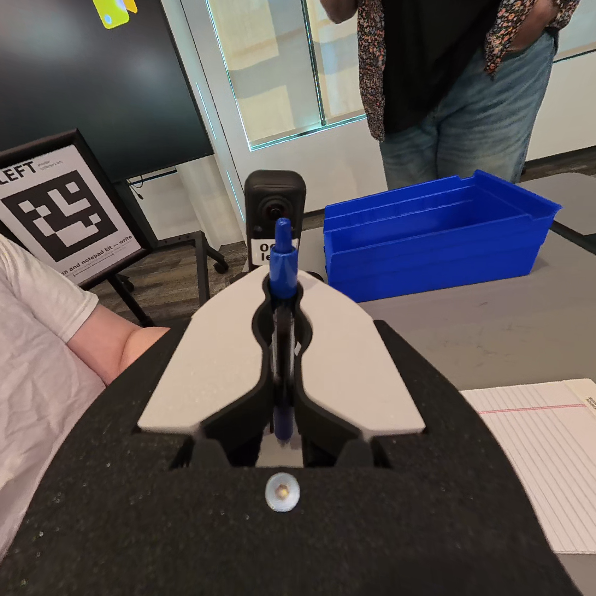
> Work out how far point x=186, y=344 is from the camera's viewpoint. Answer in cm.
The distance from the camera to point x=186, y=344 is 8.2 centimetres.
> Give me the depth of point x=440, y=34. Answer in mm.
The depth of point x=440, y=34 is 620 millimetres.
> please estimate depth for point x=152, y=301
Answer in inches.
In this image, the depth of point x=152, y=301 is roughly 89.6 inches.
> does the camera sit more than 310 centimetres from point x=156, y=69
No
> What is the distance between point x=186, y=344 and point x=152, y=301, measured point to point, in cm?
The 3D distance between point x=186, y=344 and point x=152, y=301 comes to 248.8 centimetres.
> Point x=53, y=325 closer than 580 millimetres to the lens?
Yes
